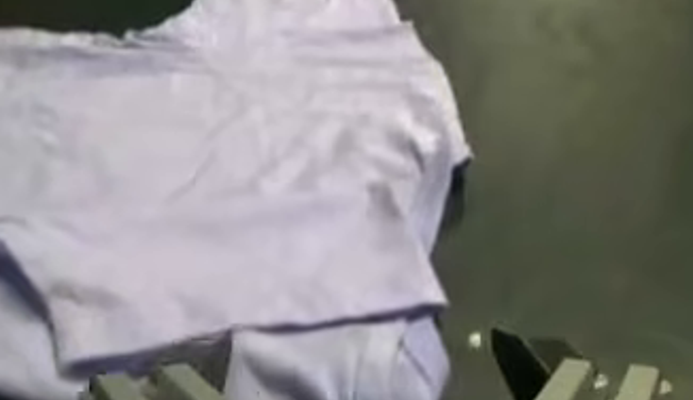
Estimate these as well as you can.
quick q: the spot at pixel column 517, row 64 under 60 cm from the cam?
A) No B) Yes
B) Yes
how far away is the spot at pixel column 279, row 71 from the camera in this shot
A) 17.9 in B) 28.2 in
A) 17.9 in
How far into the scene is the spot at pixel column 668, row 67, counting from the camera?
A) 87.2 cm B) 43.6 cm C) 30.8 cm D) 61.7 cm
B) 43.6 cm
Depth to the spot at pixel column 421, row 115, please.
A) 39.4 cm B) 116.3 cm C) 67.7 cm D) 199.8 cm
A) 39.4 cm
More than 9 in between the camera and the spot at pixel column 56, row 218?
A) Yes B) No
A) Yes
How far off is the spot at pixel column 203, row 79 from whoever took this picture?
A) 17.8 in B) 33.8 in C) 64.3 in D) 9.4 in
A) 17.8 in
